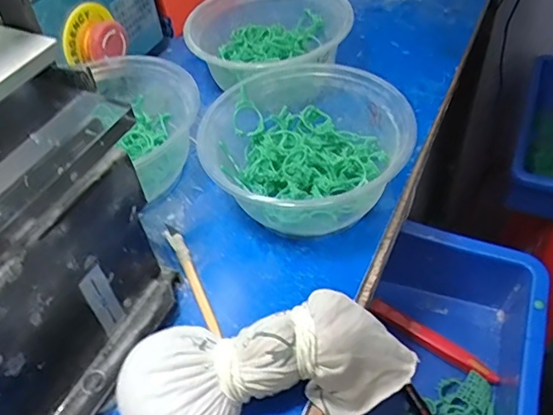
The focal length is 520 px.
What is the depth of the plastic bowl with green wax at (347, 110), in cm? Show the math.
Endpoints: (197, 143), (416, 143)
True size ~ 15.1 cm
Size in the image = 416 - 197 = 219 px
Depth = focal length * true size / size in the image = 520 * 15.1 / 219 = 35.9 cm
